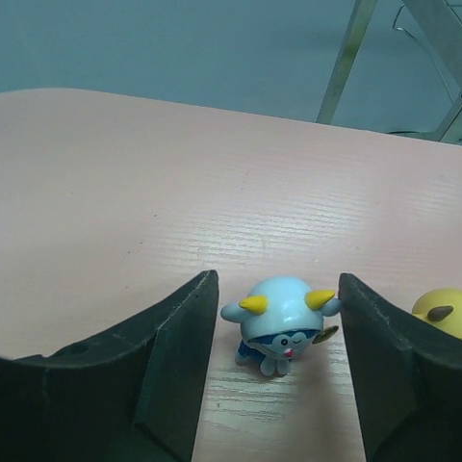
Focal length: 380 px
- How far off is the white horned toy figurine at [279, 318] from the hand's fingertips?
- About 2.5 cm straight-line.
